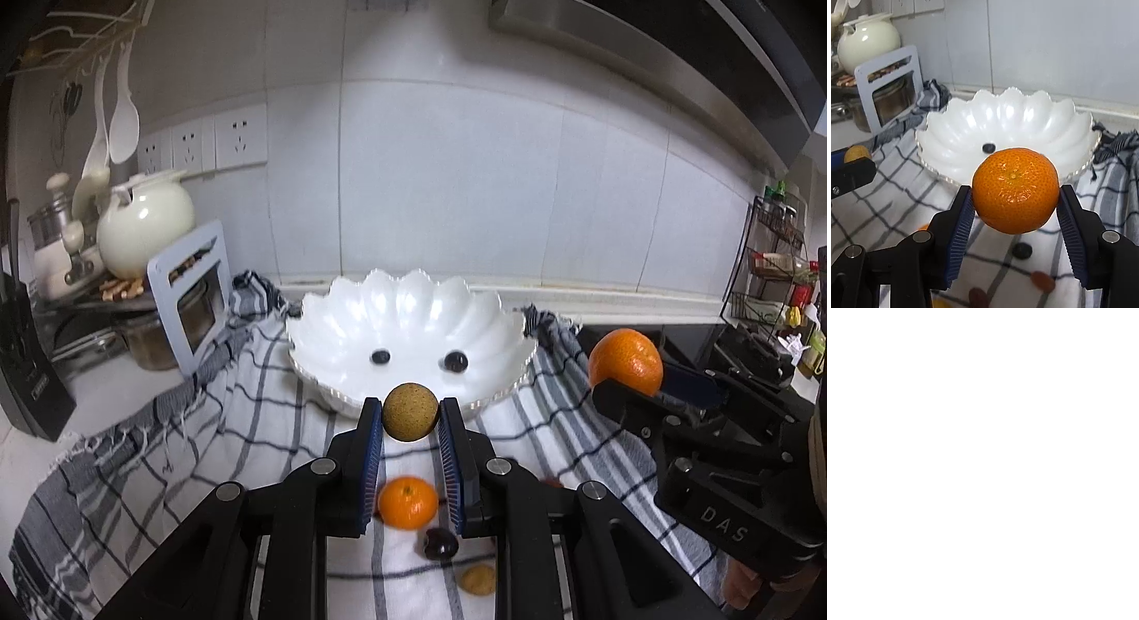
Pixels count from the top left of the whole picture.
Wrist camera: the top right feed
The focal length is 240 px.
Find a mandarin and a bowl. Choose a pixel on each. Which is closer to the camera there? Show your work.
Mandarin: at (1015, 195), depth ≈ 10.4 cm
Bowl: at (1008, 123), depth ≈ 47.7 cm
Depths: 10.4 < 47.7
Closer: mandarin
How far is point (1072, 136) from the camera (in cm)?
41.5
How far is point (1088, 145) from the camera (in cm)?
35.6
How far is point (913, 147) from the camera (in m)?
0.45
